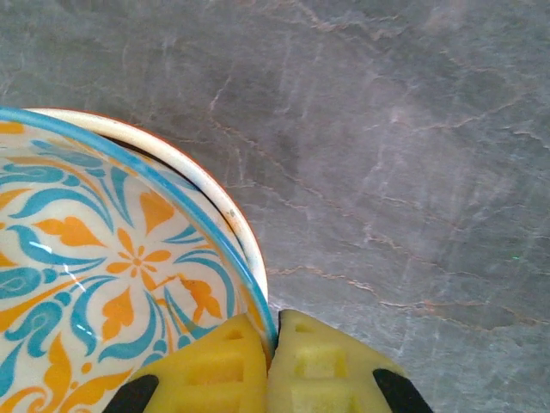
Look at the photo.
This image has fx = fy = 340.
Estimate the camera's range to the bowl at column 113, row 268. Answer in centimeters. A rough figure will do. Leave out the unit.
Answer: 13
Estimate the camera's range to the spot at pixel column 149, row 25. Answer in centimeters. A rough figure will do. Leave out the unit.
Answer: 13
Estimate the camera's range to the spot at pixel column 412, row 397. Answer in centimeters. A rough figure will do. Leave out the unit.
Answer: 6
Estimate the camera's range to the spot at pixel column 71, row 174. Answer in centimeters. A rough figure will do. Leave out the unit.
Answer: 11
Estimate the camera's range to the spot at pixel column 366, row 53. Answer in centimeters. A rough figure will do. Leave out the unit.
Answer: 14
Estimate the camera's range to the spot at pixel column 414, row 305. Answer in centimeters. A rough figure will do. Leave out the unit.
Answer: 18
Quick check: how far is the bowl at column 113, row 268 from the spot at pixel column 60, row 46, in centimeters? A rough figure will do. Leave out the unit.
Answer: 9
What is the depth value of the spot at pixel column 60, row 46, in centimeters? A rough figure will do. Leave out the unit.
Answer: 13
